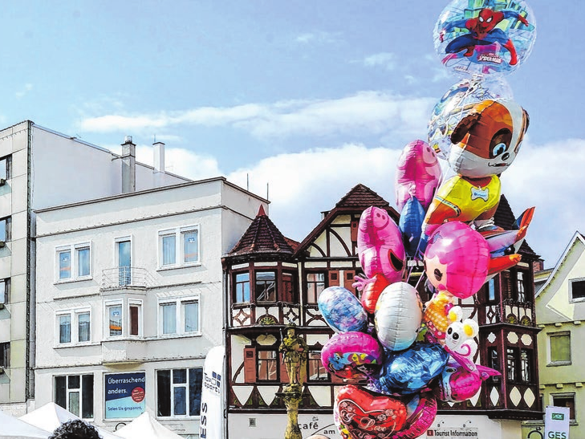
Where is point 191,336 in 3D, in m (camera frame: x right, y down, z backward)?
(-3.23, 3.75, -34.22)

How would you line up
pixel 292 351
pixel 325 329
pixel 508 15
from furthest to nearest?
pixel 325 329 → pixel 292 351 → pixel 508 15

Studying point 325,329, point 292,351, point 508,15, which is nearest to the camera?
point 508,15

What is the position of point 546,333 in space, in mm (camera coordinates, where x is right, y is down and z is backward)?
(8759, 3937, -37101)

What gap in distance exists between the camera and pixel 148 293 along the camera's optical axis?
35.4 m

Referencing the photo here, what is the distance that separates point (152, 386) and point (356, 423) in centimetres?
2027

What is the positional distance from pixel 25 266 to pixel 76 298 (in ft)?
8.42

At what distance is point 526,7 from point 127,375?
23.1 m

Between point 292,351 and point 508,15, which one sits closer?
point 508,15

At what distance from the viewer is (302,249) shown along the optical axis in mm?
33943

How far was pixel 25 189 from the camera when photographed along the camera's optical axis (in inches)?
1476

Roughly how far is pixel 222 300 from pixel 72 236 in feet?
21.3

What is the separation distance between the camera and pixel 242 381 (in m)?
33.6

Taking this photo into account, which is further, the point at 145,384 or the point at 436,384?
the point at 145,384

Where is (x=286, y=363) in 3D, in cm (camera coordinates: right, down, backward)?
(-15, 392, -2905)

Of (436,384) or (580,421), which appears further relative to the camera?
(580,421)

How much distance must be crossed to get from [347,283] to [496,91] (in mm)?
18696

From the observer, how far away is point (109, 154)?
40.3 meters

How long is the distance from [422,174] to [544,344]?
22648 mm

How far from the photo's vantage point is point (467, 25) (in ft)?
49.7

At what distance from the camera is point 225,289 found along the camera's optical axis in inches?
1339

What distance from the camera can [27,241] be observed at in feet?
124

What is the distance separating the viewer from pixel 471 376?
50.3ft
